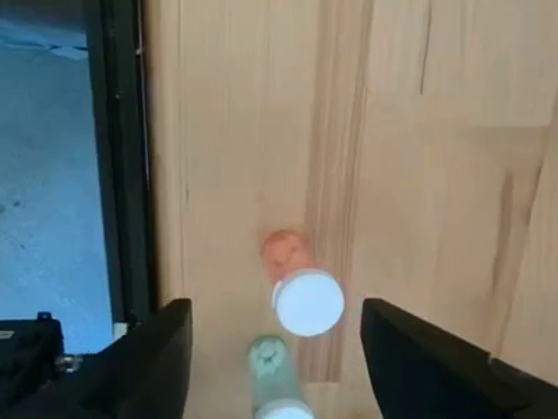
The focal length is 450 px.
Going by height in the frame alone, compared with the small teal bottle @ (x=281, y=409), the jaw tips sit higher.
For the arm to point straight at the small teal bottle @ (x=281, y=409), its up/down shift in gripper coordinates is 3 inches down.
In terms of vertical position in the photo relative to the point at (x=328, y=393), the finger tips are further up.
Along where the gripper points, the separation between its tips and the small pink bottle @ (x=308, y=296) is 2 inches.
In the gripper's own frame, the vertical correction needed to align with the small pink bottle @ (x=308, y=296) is 1 inch down.
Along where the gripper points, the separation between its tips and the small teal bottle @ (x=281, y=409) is 2 inches.
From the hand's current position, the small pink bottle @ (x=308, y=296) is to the right.
